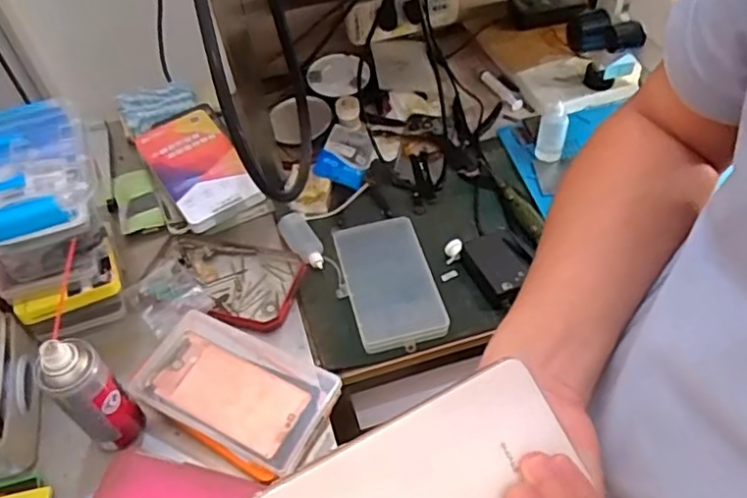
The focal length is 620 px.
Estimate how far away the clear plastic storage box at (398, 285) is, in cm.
73.2
